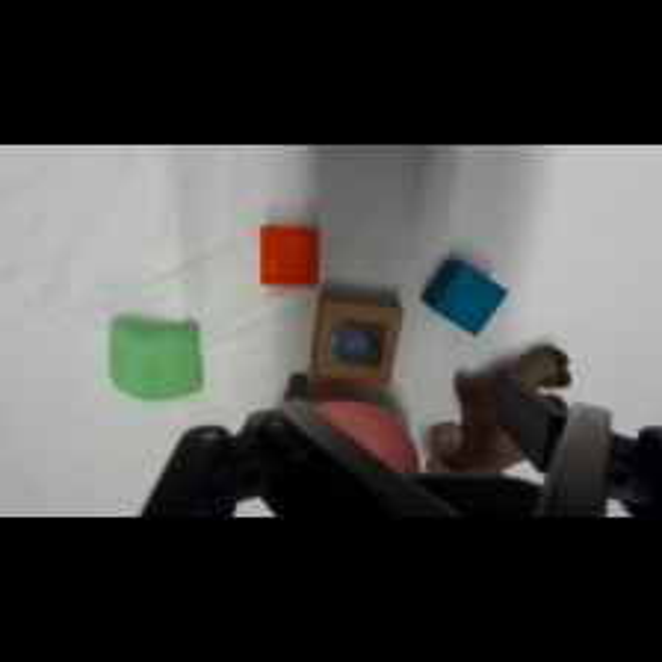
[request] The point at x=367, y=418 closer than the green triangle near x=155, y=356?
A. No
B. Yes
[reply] A.
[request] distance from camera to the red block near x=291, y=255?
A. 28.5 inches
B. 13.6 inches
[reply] B.
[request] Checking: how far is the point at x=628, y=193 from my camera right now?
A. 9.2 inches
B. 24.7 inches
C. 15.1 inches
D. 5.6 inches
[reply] C.
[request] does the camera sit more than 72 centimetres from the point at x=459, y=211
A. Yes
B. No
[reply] B.
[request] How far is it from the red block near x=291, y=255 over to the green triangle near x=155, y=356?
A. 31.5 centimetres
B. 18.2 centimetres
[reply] B.
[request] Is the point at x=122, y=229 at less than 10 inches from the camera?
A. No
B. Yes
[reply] A.
